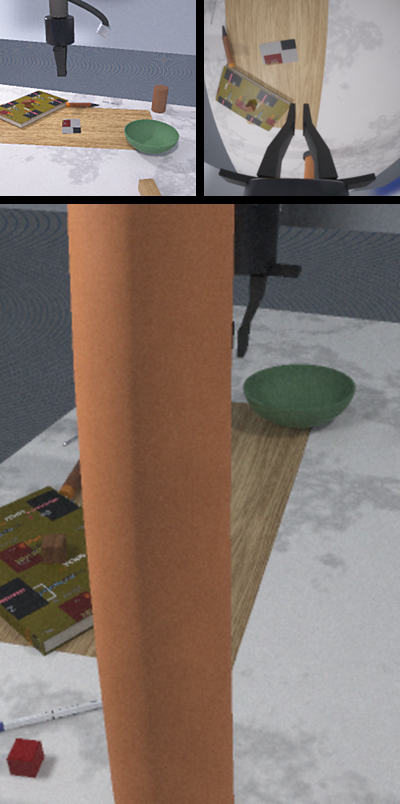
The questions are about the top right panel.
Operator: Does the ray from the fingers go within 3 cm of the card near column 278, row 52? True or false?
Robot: false
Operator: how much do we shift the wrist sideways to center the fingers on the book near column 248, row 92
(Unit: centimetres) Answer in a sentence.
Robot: The lateral shift required before the jaws line up with the book near column 248, row 92 is 13.9 cm left.
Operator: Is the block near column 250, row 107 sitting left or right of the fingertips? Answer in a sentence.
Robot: The block near column 250, row 107 lies to the gripper's left.
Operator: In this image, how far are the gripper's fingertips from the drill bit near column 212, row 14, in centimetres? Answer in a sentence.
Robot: The drill bit near column 212, row 14 sits 31.9 cm from the gripper's fingertips.
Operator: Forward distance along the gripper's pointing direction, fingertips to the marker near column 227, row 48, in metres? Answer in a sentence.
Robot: In the gripper's forward direction, the gap from the tips to the marker near column 227, row 48 measures 0.175 m.
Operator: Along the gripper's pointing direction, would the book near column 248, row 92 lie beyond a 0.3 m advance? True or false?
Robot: false
